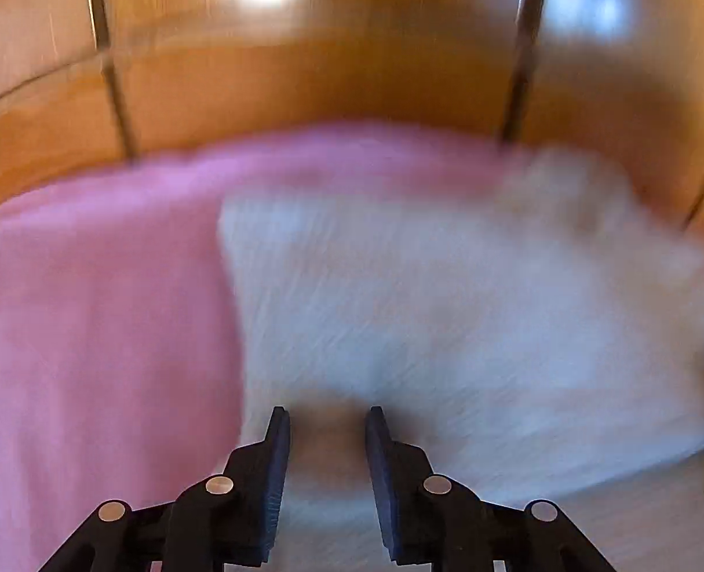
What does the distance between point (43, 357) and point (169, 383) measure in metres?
0.091

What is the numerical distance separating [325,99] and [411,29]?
0.103 metres

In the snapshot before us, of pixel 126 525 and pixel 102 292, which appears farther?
pixel 102 292

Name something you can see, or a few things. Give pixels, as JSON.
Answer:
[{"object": "sweater", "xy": [471, 338]}]

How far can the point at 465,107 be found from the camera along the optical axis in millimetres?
298

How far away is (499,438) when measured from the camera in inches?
4.81

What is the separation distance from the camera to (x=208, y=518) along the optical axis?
0.198 ft

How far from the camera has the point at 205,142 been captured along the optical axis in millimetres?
306

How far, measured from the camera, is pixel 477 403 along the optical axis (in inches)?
5.07

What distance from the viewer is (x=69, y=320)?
0.158m

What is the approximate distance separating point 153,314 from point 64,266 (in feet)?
0.340

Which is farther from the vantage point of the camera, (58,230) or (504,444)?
(58,230)

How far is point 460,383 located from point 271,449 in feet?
0.256

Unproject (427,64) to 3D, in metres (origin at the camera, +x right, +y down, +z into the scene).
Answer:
(0.070, -0.200, 0.269)

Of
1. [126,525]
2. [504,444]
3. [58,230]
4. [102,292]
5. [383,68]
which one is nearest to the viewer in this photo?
[126,525]

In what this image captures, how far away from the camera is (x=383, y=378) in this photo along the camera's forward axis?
133 millimetres

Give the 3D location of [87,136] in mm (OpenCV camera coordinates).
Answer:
(-269, -168, 272)

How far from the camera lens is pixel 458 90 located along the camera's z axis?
11.27 inches
